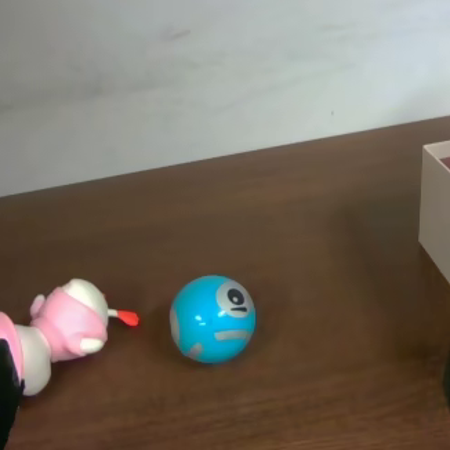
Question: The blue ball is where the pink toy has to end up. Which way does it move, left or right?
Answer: Right

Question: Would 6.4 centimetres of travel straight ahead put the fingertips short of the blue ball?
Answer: Yes

